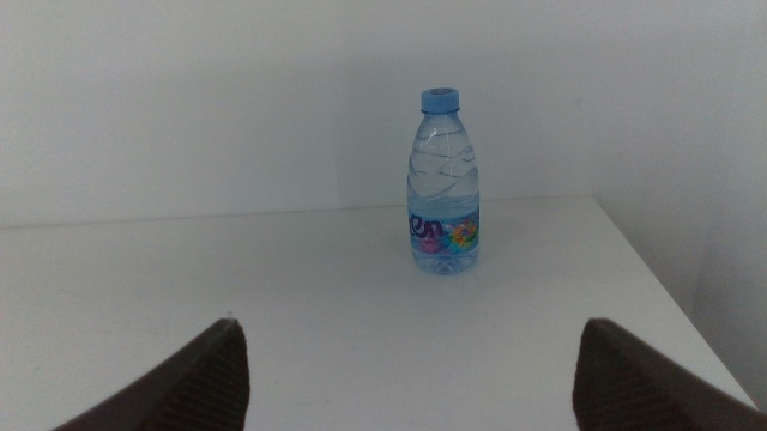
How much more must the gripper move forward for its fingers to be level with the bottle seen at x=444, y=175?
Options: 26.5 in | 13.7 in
13.7 in
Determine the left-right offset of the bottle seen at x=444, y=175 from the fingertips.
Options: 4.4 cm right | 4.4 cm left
4.4 cm right
